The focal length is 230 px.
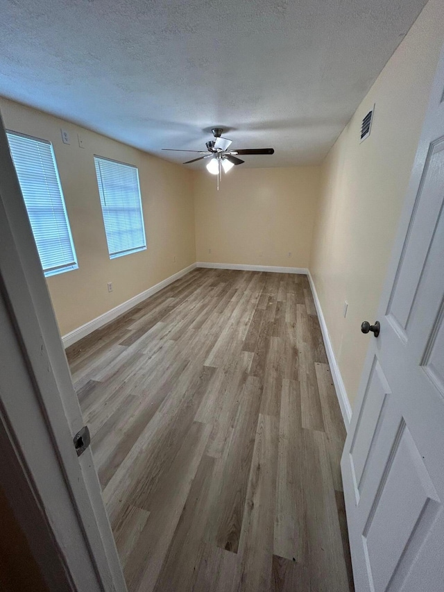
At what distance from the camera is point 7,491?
0.44m

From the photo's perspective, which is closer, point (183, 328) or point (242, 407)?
point (242, 407)

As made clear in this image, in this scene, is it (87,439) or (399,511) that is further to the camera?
(399,511)

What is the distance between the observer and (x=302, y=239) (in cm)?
522

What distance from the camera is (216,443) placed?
60.0 inches

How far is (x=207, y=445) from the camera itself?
59.6 inches

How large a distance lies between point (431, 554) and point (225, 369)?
1.76 m

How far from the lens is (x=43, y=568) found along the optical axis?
517mm

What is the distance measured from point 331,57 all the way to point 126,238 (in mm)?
2984

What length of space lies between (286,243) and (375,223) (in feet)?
13.3

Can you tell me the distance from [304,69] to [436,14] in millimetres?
733

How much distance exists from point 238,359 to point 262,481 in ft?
3.75

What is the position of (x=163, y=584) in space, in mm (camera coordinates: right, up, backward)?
(-238, -1167, -952)

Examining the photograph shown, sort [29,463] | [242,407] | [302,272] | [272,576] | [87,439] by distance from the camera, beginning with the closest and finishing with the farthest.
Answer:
1. [29,463]
2. [87,439]
3. [272,576]
4. [242,407]
5. [302,272]

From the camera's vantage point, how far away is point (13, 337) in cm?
38

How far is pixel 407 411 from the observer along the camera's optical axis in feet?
2.20

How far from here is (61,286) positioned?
248 centimetres

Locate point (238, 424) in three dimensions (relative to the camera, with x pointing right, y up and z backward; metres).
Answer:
(0.12, -0.91, -1.66)

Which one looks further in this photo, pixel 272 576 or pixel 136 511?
pixel 136 511

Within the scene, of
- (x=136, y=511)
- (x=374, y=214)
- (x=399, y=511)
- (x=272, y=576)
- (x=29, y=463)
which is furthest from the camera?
(x=374, y=214)

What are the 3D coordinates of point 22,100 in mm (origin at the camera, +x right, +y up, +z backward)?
(-1638, 1601, -1929)

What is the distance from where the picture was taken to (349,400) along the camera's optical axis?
162cm

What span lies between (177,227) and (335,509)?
4.76 meters
